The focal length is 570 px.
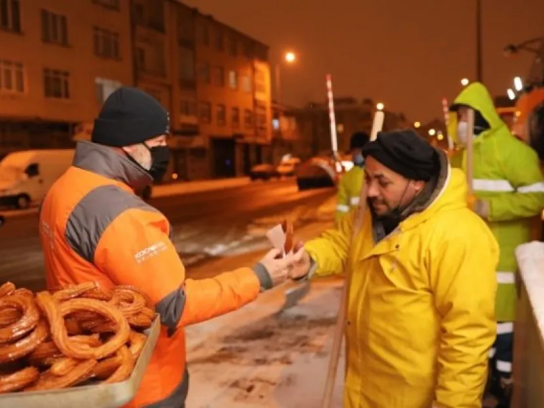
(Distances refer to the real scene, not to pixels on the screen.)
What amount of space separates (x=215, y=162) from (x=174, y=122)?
27.0 ft

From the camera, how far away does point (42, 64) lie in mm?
29997

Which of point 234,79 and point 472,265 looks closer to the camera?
point 472,265

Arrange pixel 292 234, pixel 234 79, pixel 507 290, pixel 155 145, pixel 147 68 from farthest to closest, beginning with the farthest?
pixel 234 79
pixel 147 68
pixel 507 290
pixel 292 234
pixel 155 145

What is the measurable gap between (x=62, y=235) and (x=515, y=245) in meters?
3.41

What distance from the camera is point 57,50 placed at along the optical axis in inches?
1225

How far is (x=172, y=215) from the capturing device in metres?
18.3

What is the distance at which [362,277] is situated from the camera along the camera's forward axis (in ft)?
8.94

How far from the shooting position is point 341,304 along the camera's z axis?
3.09 metres

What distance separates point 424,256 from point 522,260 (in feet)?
2.10

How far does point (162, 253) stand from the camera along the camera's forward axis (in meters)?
2.03

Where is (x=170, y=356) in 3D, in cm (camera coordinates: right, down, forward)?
(-41, 61, 227)

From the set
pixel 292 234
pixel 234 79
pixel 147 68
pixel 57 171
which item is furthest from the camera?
pixel 234 79

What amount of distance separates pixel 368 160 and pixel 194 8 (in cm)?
4902

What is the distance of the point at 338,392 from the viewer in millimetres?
4353

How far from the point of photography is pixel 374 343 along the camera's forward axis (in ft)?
8.65

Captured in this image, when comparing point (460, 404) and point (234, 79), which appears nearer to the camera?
point (460, 404)

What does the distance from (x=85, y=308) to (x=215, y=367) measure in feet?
11.4

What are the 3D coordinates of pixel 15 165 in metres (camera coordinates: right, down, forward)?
(-10.25, -1.54, 22.36)

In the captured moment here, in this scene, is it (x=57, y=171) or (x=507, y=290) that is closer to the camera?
(x=507, y=290)

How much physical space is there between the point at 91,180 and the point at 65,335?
738 millimetres

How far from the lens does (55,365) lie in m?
1.50

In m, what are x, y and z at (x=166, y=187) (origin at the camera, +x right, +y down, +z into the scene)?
(-6.48, -1.00, 34.48)
